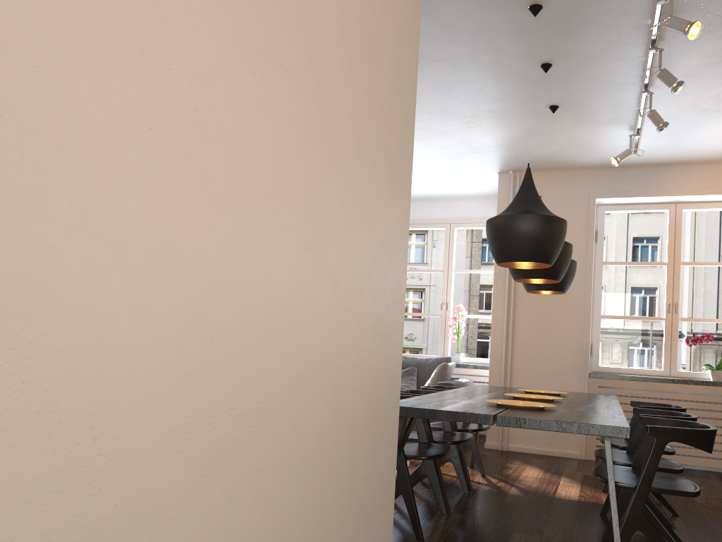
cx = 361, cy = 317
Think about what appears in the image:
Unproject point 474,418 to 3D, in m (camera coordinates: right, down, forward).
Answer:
(0.50, 0.44, 2.75)

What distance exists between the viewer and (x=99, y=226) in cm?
51

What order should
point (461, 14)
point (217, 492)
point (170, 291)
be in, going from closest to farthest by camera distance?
point (170, 291), point (217, 492), point (461, 14)

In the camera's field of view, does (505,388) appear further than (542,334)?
No

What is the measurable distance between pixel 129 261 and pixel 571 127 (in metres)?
5.06

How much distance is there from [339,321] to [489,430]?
5518mm

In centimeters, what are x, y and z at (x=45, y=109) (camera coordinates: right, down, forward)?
(-23, -15, 46)

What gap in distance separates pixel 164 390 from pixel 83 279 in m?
0.14

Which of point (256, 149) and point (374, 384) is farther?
point (374, 384)

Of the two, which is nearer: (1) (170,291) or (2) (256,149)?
(1) (170,291)

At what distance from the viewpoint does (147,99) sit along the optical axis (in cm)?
56

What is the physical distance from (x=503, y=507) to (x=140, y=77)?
3733 millimetres

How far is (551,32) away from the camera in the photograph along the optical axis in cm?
355

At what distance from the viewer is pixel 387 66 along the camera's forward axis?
1.15m

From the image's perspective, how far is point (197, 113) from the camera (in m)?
0.63

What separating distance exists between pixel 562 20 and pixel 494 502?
2871 millimetres

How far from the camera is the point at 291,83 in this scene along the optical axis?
0.81 m

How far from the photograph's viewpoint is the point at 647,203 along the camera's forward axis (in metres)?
6.07

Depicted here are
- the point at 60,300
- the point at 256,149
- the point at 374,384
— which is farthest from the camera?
the point at 374,384

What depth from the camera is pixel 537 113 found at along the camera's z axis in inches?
187

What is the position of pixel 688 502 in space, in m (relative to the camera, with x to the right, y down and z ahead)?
(2.26, 1.27, 4.31)

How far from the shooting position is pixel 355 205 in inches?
40.6

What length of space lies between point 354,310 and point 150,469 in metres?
0.52
